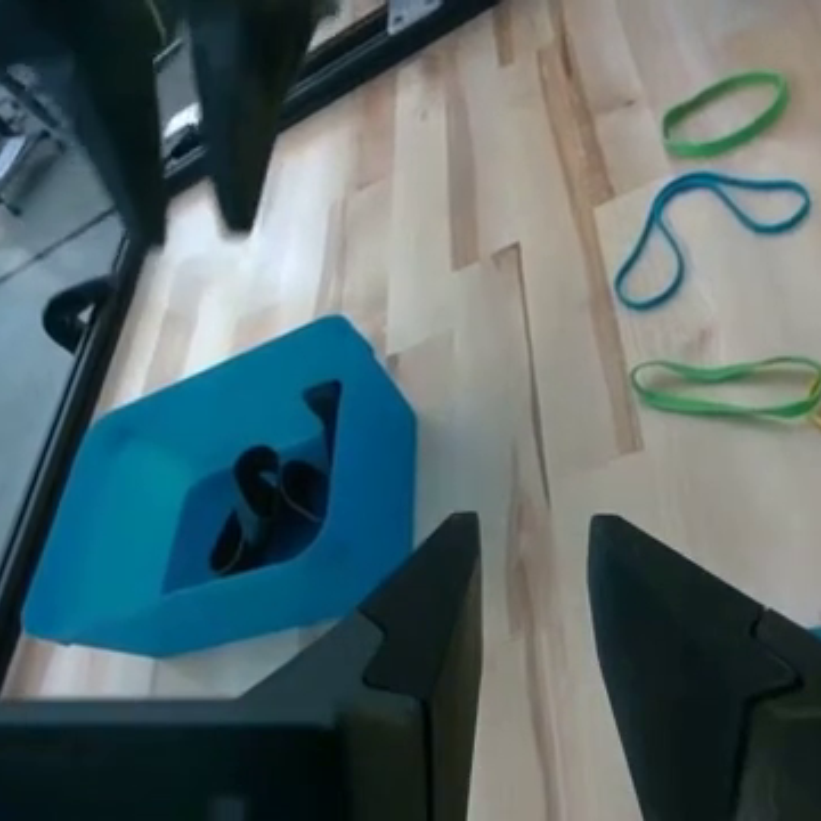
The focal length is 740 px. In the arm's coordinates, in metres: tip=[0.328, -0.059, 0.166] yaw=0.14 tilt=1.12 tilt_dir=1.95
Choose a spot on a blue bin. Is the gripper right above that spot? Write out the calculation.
Blue bin: pixel (140, 509)
Going straight down, the gripper lands at: (749, 802)
Error right in the image ~ -0.290 m
Error up in the image ~ 0.178 m
Image right, in the arm's axes = (cos(yaw), sin(yaw)) = (cos(0.14), sin(0.14)) = (0.990, 0.140)
Image up, in the arm's axes = (-sin(yaw), cos(yaw)) = (-0.140, 0.990)
Move = error right * image right + error up * image up = -0.290 * (0.990, 0.140) + 0.178 * (-0.140, 0.990) = (-0.312, 0.136) m
Goal = tip + move = (0.328, -0.059) + (-0.312, 0.136) = (0.016, 0.077) m
Distance to move = sqrt((-0.312)**2 + 0.136**2) = 0.340 m
Lined up (within 0.02 m)? 0.340 >= 0.02, so no
